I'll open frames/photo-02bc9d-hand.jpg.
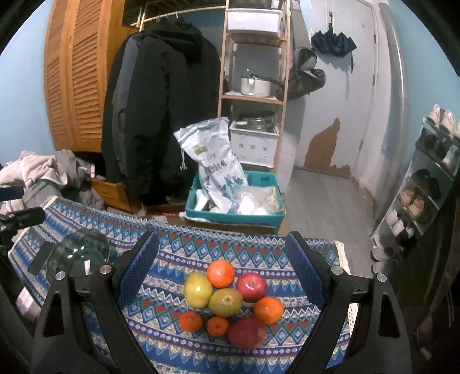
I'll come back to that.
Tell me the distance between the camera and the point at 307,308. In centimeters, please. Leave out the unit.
30.3
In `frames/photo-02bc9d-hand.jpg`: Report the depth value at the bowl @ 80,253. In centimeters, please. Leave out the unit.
38.5
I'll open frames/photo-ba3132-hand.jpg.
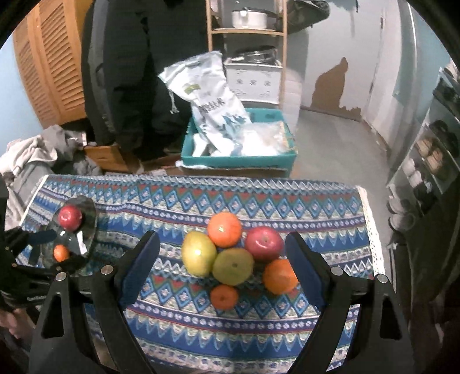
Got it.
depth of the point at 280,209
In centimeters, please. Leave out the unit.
38.2
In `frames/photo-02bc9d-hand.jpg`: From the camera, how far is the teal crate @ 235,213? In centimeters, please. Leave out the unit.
62.7
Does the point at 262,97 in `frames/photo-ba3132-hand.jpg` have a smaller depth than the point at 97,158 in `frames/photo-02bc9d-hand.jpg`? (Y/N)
Y
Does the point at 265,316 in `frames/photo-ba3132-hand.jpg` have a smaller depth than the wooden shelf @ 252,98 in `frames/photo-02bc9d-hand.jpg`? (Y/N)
Y
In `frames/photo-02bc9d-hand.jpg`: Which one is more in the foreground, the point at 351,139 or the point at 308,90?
point at 308,90
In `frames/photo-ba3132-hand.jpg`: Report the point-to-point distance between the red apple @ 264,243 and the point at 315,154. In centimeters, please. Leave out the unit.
96.6
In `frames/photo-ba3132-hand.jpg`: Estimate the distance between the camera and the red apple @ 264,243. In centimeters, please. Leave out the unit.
29.0
